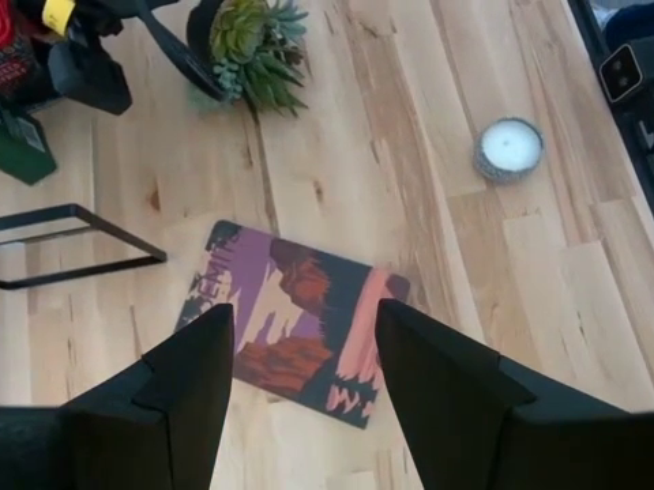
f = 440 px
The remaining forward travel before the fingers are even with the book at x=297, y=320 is 30.4 centimetres.
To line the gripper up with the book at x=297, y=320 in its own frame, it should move 1.9 centimetres to the right and 16.6 centimetres down.
